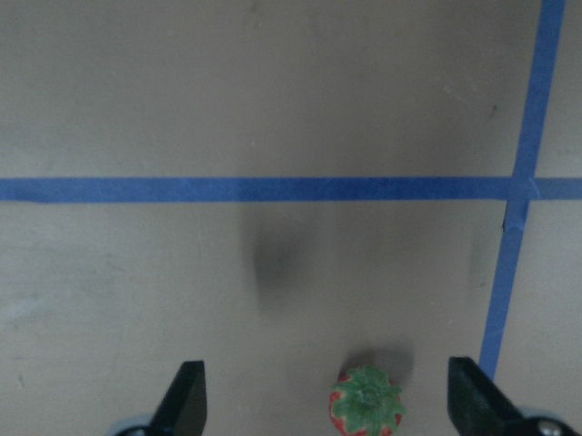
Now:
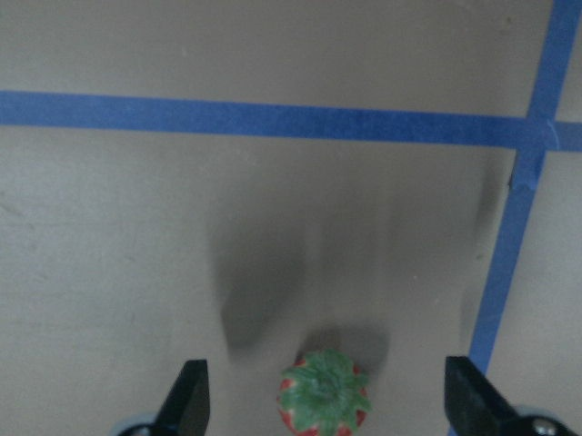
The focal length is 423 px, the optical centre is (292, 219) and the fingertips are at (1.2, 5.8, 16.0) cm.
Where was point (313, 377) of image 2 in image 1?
[359, 389]
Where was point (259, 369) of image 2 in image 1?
[309, 384]
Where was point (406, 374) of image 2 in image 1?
[429, 383]
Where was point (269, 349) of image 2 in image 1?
[317, 368]
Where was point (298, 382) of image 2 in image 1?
[347, 394]
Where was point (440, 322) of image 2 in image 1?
[454, 338]
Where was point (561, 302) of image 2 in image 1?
[550, 317]
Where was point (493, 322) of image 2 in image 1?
[497, 336]
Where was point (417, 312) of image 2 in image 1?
[436, 331]
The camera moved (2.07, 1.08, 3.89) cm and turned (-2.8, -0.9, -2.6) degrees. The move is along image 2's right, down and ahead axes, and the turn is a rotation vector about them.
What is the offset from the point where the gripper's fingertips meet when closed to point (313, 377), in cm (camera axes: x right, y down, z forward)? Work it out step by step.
Match in image 1: (359, 389)
Lens distortion: small
Without the rotation = (359, 389) rotated by (2.8, 0.9, 2.6) degrees = (357, 369)
Shift in x = 357 - 313 = 44 px
Pixels from centre = 357 - 292 = 65 px
Depth = (focal length * move right - pixels from centre * move ahead) / shift = (423 * 2.07 - 65 * 3.89) / 44 = (875.61 - 252.85) / 44 = 622.76 / 44 = 14.2 cm
Right of the camera = (x - centre x) * depth / focal length = (313 - 292) * 14.2 / 423 = 0.7 cm
Down from the camera = (y - centre y) * depth / focal length = (377 - 219) * 14.2 / 423 = 5.3 cm
From the fingertips = (right, down, depth) - fingertips = (0.7, 5.3, 14.2) - (1.2, 5.8, 16.0) = (-0.5, -0.5, -1.8) cm
Is that point where the fingertips would close? yes
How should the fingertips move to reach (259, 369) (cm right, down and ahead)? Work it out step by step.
Match in image 1: (309, 384)
Lens distortion: small
Without the rotation = (309, 384) rotated by (2.8, 0.9, 2.6) degrees = (308, 361)
Shift in x = 308 - 259 = 49 px
Pixels from centre = 308 - 292 = 16 px
Depth = (focal length * move right - pixels from centre * move ahead) / shift = (423 * 2.07 - 16 * 3.89) / 49 = (875.61 - 62.24) / 49 = 813.37 / 49 = 16.6 cm
Right of the camera = (x - centre x) * depth / focal length = (259 - 292) * 16.6 / 423 = -1.3 cm
Down from the camera = (y - centre y) * depth / focal length = (369 - 219) * 16.6 / 423 = 5.9 cm
From the fingertips = (right, down, depth) - fingertips = (-1.3, 5.9, 16.6) - (1.2, 5.8, 16.0) = (-2.5, 0.1, 0.6) cm
Is that point where the fingertips would close? maybe
